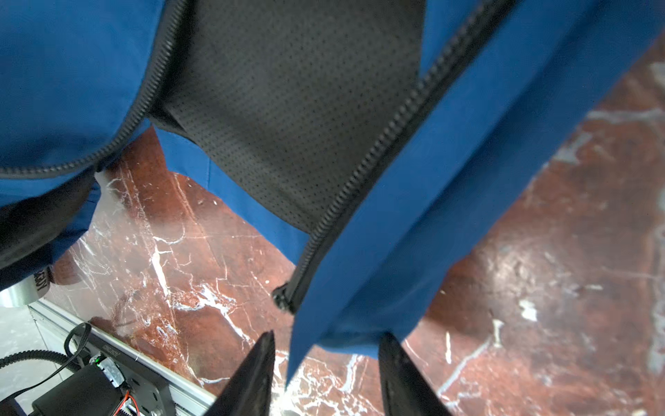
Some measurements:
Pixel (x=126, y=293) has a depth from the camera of 237 mm.
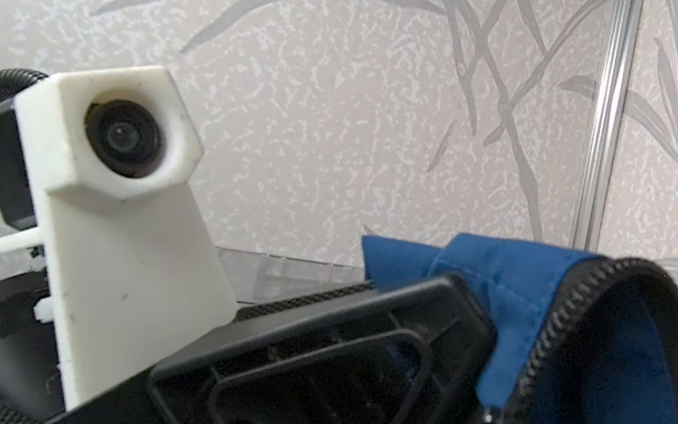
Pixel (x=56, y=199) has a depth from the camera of 168 mm.
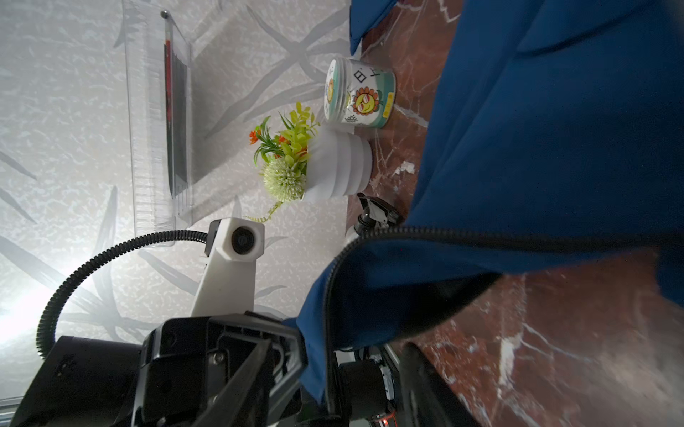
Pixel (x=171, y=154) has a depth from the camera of 399 mm.
